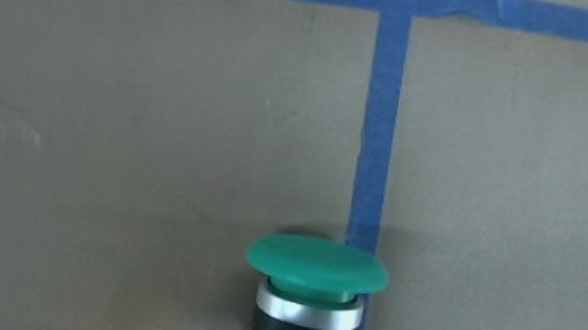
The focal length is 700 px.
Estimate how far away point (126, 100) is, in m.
0.201
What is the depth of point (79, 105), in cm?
19.9
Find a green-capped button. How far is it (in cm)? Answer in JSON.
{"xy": [314, 271], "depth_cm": 17.9}
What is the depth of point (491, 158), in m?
0.217
